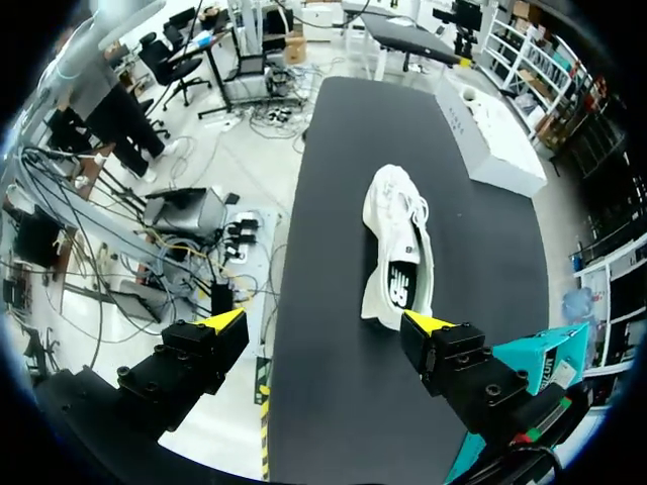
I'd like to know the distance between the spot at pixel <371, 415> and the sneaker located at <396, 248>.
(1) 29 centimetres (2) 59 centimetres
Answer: (1) 29 centimetres
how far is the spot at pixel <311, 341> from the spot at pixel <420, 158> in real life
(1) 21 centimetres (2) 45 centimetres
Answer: (2) 45 centimetres
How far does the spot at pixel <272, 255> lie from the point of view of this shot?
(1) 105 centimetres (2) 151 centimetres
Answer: (1) 105 centimetres
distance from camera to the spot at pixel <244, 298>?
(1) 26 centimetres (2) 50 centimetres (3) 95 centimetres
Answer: (3) 95 centimetres
